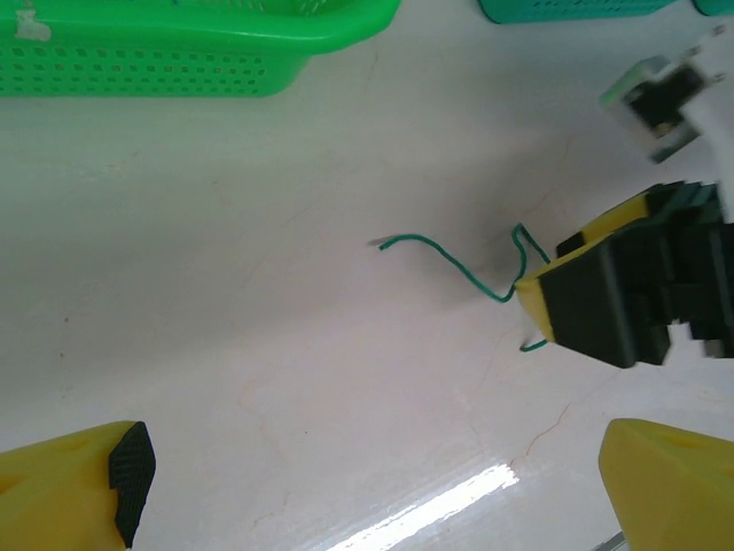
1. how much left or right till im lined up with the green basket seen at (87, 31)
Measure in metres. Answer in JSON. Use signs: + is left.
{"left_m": 0.10}
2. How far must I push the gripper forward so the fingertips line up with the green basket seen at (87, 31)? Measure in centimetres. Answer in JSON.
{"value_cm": 10}
